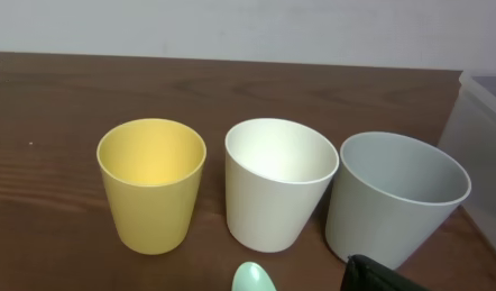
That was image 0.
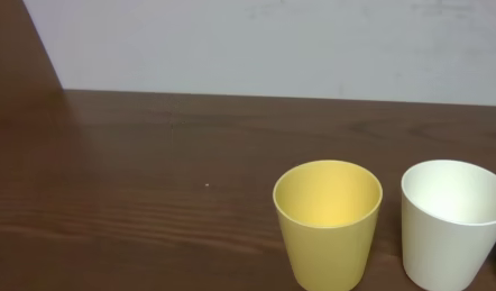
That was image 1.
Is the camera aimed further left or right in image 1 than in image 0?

Left.

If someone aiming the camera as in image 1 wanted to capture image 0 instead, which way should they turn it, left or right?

Right.

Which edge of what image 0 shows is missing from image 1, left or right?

Right.

